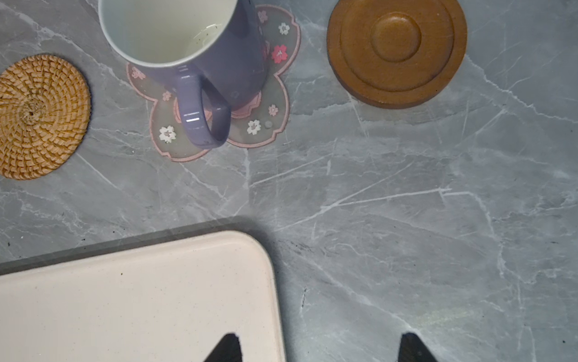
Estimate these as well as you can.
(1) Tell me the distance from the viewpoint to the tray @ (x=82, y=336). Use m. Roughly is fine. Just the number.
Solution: 0.26
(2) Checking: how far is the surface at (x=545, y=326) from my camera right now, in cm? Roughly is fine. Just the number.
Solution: 20
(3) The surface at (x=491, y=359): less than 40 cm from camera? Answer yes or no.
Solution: yes
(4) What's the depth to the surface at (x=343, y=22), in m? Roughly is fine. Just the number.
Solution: 0.24
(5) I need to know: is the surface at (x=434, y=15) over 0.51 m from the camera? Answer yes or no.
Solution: no
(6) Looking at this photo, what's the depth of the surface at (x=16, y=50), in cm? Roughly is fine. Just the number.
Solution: 31
